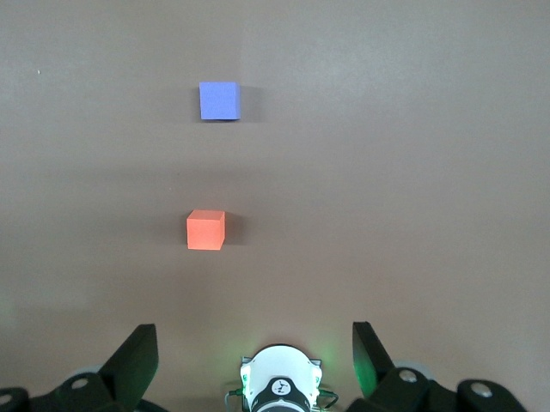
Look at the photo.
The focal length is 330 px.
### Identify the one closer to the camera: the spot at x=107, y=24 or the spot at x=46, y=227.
the spot at x=107, y=24

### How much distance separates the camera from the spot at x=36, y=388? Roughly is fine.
819 mm

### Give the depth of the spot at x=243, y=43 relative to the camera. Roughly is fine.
586 mm

